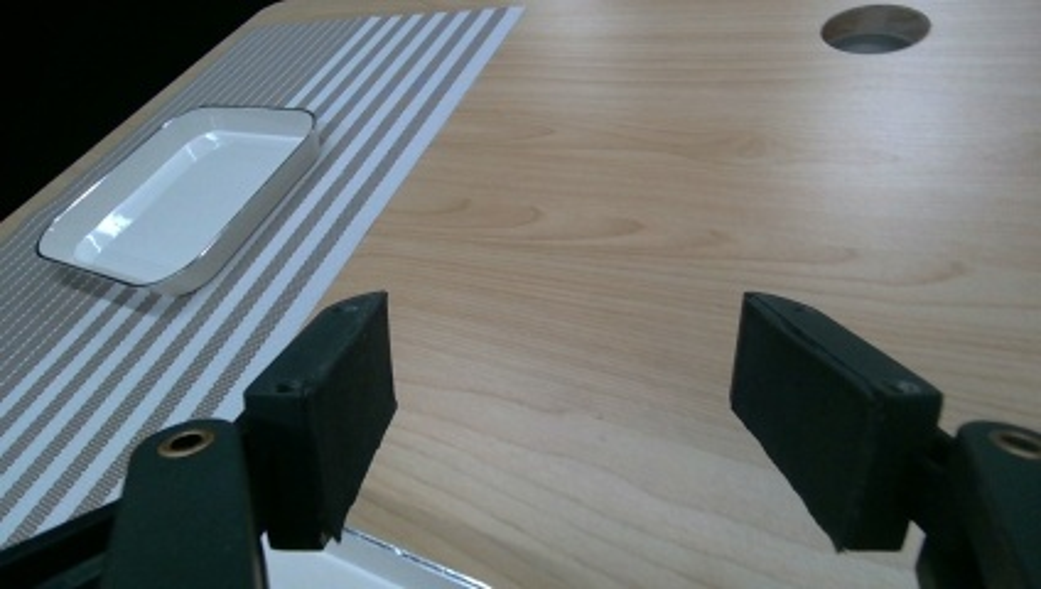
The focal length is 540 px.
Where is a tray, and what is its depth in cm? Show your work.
Position in the image: (158, 227)
Endpoints: (103, 275), (286, 109)
Size in pixels = √((286 - 103)² + (275 - 109)²) = 247 px
Physical size ≈ 15.3 cm
Depth = focal length × physical size / size in pixels = 540 × 15.3 / 247 = 33.4 cm
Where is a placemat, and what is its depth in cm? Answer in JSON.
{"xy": [128, 361], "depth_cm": 26.8}
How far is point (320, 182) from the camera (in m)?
0.32
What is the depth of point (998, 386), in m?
0.16
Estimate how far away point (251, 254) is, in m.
0.30
